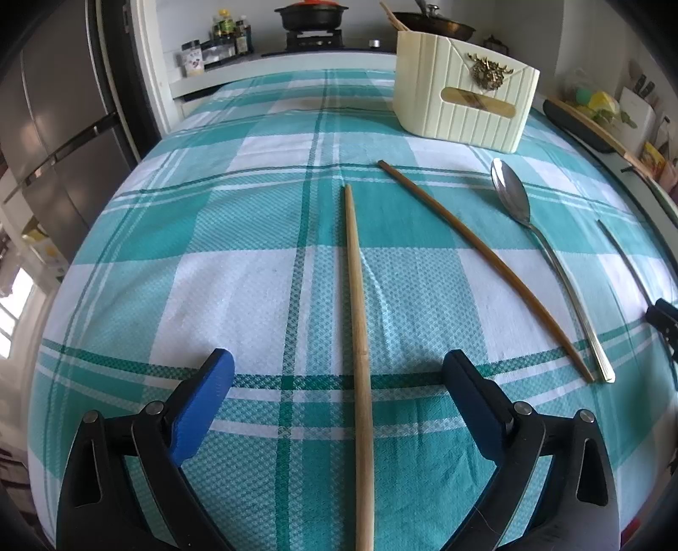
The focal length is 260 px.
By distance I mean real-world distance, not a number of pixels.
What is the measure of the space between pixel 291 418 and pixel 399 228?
126 millimetres

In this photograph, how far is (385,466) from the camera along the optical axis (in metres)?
0.08

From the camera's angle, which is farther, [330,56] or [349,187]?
[330,56]

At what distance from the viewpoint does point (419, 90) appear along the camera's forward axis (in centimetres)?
21.2

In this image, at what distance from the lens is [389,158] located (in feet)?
0.71

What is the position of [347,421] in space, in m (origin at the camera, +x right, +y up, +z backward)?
(0.004, -0.058, -0.097)

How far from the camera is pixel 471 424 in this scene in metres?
0.07

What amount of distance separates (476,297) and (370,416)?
0.09 metres

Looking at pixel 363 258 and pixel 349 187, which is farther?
pixel 349 187

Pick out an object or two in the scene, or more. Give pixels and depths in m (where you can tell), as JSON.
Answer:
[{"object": "light wooden chopstick", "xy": [358, 306], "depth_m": 0.127}, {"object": "metal spoon", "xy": [512, 191], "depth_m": 0.173}, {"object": "fridge", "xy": [51, 127]}, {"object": "cream utensil holder", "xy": [462, 106], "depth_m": 0.213}, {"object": "darker chopstick", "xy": [488, 253], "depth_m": 0.147}]

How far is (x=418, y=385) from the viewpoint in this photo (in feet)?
0.34

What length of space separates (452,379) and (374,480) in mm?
52

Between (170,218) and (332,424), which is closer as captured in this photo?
(332,424)

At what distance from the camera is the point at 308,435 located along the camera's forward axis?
3.66 inches

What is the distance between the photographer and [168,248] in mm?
156

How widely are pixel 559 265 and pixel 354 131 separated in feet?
0.79

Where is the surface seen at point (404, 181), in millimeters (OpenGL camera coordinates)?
(53, 78, -190)

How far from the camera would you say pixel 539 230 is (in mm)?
167
